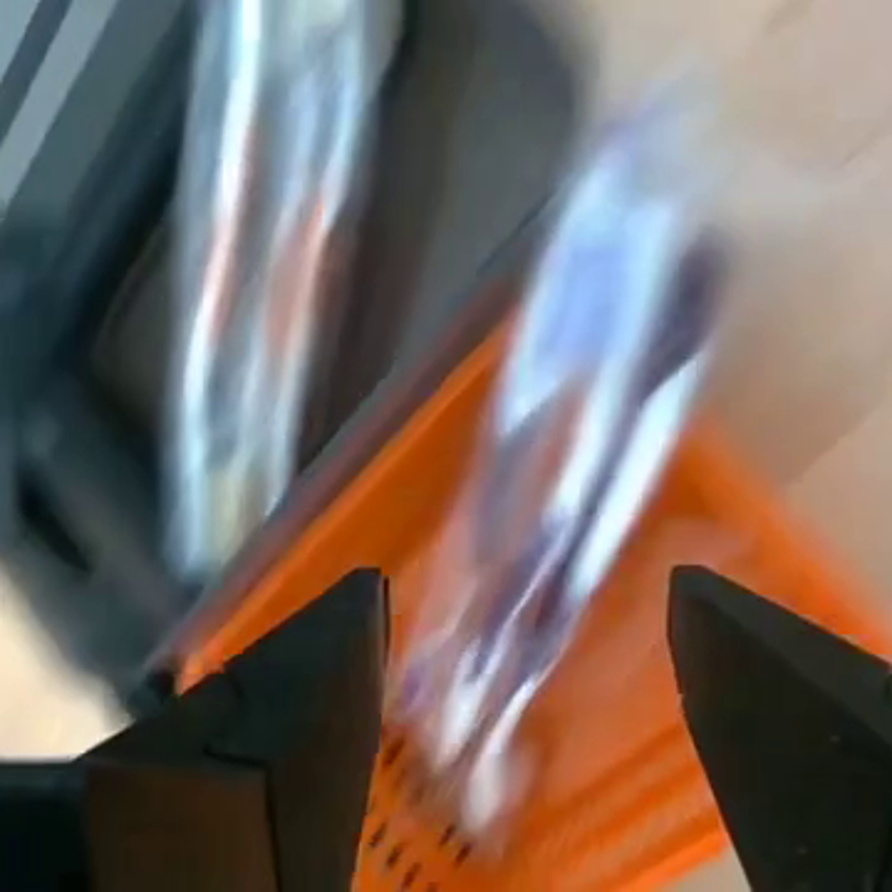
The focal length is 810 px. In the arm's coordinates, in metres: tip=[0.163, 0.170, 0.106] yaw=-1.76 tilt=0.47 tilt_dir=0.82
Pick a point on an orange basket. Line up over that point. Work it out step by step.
Orange basket: at (615, 781)
Where the gripper would land: (616, 518)
Offset right in the picture ≈ -0.010 m
Offset up in the picture ≈ -0.085 m
Picture right, in the arm's axes = (cos(yaw), sin(yaw)) = (cos(-1.76), sin(-1.76)) = (-0.188, -0.982)
Picture up, in the arm's axes = (-sin(yaw), cos(yaw)) = (0.982, -0.188)
Move = offset right * picture right + offset up * picture up = -0.010 * (-0.188, -0.982) + (-0.085) * (0.982, -0.188) = (-0.082, 0.026) m
Goal = tip + move = (0.163, 0.170) + (-0.082, 0.026) = (0.081, 0.196) m
Distance to move = sqrt((-0.082)^2 + 0.026^2) = 0.086 m
Lined up to begin with (within 0.02 m)? 0.086 >= 0.02, so no
